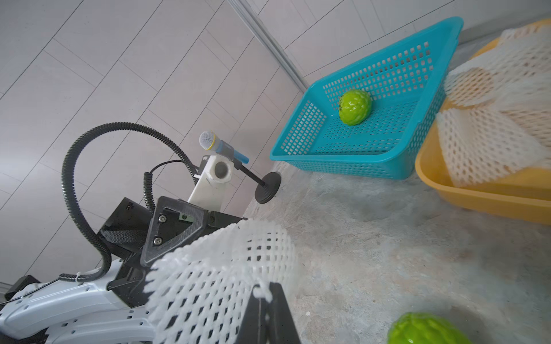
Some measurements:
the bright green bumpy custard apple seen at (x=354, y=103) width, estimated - 7.3 centimeters
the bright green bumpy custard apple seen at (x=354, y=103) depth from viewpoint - 45.1 centimeters
